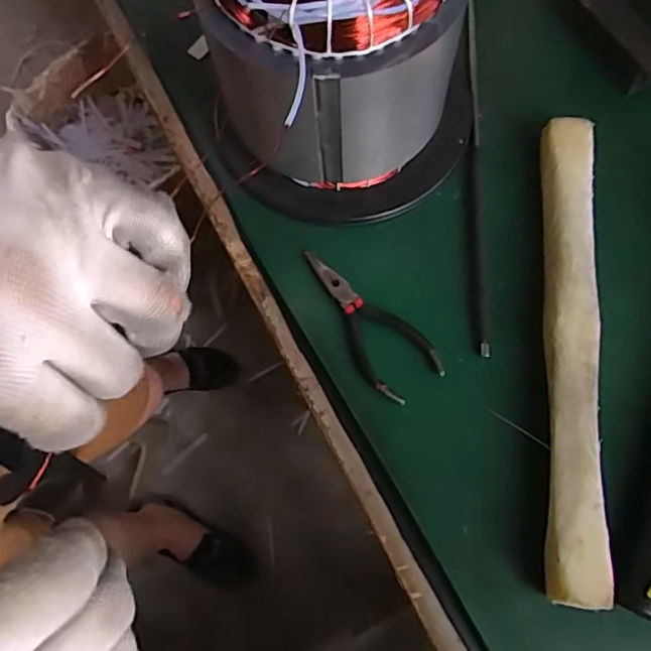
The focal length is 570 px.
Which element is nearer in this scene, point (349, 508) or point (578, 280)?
point (578, 280)

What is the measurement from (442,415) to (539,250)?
0.490 ft

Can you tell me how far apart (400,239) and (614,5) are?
266 millimetres

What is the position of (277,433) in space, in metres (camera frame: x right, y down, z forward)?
(-0.099, 0.224, 1.172)

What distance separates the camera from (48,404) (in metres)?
0.164

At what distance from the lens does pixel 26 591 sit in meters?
0.146

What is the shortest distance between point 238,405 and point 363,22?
99.3cm

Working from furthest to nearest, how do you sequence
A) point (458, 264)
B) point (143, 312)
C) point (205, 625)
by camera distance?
point (205, 625) → point (458, 264) → point (143, 312)

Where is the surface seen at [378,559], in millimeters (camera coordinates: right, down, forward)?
(99, 438, 1058)

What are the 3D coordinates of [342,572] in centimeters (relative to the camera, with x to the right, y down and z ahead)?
(3.1, 46.2, 105.7)

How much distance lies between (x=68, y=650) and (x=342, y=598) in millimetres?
983

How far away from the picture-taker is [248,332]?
1234mm

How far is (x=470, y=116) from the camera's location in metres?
0.445

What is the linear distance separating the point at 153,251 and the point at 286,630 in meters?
1.023

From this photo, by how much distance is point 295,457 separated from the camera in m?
1.153

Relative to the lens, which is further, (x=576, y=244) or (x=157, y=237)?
(x=576, y=244)

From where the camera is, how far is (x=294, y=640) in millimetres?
1010

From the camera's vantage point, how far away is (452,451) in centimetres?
36.8

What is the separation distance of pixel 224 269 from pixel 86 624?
113.7cm

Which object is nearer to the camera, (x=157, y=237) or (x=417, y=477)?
(x=157, y=237)

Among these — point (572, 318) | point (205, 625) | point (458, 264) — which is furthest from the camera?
point (205, 625)

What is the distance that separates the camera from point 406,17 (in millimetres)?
286

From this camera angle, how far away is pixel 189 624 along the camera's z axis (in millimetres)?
1030
